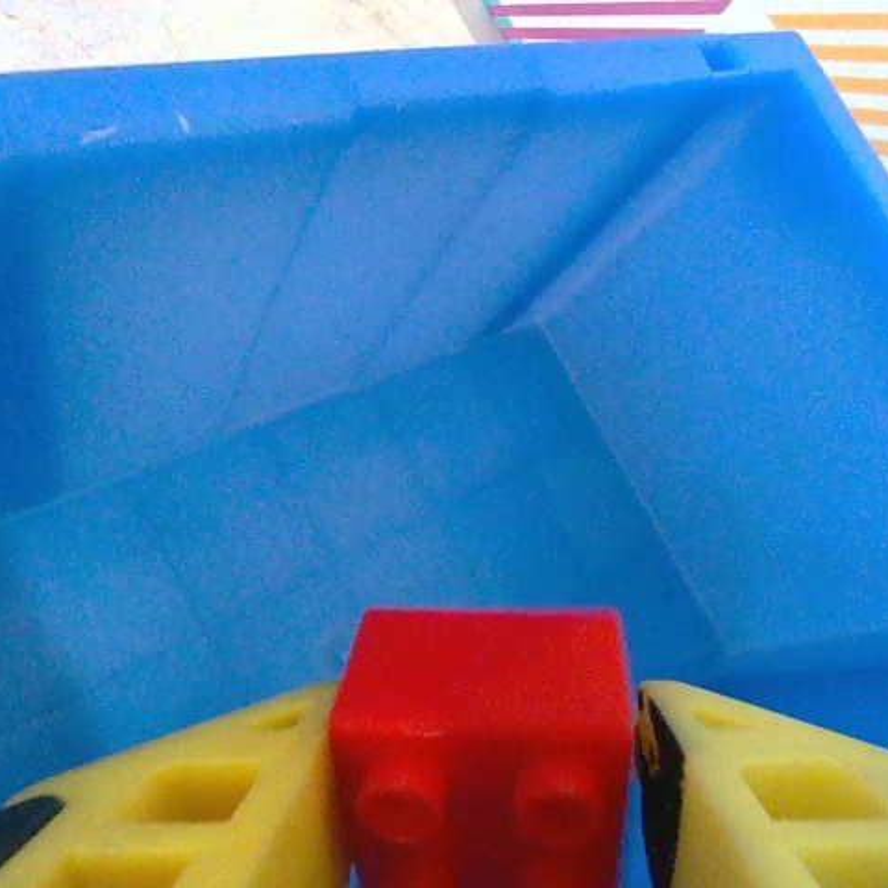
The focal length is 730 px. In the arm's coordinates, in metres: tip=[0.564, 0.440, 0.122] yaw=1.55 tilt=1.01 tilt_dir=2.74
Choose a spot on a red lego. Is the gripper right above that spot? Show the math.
Red lego: pixel (480, 733)
Going straight down, the gripper lands at: (500, 720)
Error right in the image ~ -0.013 m
Error up in the image ~ -0.003 m
Image right, in the arm's axes = (cos(yaw), sin(yaw)) = (cos(1.55), sin(1.55)) = (0.021, 1.000)
Image up, in the arm's axes = (-sin(yaw), cos(yaw)) = (-1.000, 0.021)
Move = error right * image right + error up * image up = -0.013 * (0.021, 1.000) + (-0.003) * (-1.000, 0.021) = (0.003, -0.013) m
Target = tip + move = (0.564, 0.440) + (0.003, -0.013) = (0.567, 0.427) m
Length of the move = sqrt(0.003**2 + (-0.013)**2) = 0.013 m
Lined up (within 0.02 m)? 0.013 < 0.02, so yes
